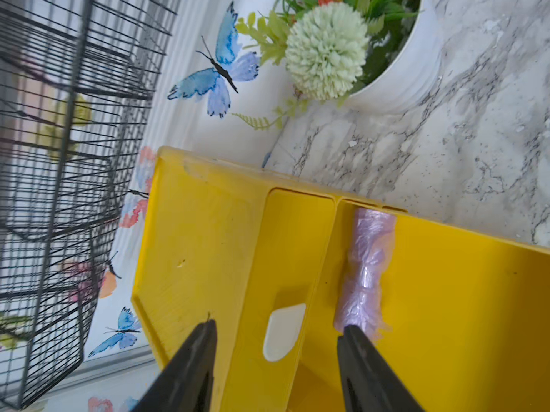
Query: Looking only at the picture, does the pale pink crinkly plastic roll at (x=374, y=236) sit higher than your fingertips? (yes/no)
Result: Yes.
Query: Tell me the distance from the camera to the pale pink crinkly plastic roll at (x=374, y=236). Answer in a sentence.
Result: The pale pink crinkly plastic roll at (x=374, y=236) has a depth from the camera of 8.8 in.
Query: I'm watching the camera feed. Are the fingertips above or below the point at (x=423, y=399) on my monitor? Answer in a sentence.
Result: In the image, the fingertips are above the point at (x=423, y=399).
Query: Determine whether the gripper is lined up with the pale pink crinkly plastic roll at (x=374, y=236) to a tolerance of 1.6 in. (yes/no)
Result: No
